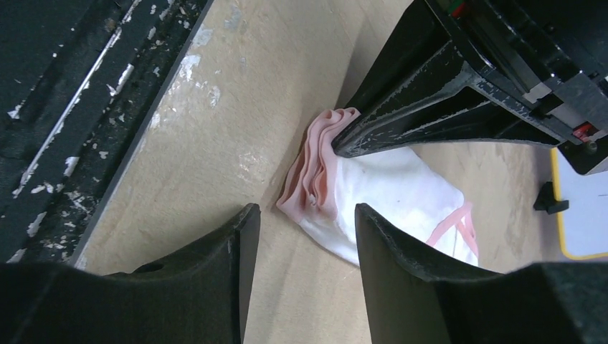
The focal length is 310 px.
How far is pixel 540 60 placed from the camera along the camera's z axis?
103mm

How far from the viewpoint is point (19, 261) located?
98 millimetres

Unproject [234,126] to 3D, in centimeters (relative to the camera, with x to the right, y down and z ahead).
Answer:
(-3.6, -2.4, 14.6)

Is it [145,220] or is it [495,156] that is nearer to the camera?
[145,220]

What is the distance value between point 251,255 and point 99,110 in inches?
3.05

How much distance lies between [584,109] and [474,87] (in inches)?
1.92

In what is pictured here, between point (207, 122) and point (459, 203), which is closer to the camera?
point (207, 122)

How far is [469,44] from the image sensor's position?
116 mm

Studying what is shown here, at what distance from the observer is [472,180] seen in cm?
31.5

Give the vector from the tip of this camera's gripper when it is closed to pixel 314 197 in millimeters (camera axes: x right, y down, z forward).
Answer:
(4, -5, 14)

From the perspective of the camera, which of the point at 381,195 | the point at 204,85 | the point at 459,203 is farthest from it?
the point at 459,203

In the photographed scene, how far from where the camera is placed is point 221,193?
0.144 metres

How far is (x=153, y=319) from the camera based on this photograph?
0.055m

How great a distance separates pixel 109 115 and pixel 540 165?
548 millimetres

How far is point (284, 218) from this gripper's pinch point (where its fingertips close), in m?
0.022

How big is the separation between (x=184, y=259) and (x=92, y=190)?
0.058 meters

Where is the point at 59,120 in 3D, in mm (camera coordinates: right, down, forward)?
(-83, -19, 102)

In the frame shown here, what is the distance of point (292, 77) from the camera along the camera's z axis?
167mm

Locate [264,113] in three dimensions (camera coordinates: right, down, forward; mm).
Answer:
(-23, -32, 156)

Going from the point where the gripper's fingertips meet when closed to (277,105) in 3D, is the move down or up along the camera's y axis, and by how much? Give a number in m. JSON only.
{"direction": "up", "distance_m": 0.052}

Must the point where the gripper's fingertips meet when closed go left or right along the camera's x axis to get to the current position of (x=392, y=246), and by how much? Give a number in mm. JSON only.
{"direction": "right", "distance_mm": 26}

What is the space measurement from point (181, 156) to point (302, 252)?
0.276ft

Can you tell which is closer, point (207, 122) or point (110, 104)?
point (110, 104)

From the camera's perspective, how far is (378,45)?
0.693 feet

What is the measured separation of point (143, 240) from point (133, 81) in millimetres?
62

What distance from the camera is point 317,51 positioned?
17.7 cm

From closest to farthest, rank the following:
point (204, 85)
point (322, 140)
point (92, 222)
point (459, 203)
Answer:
point (92, 222) → point (204, 85) → point (322, 140) → point (459, 203)
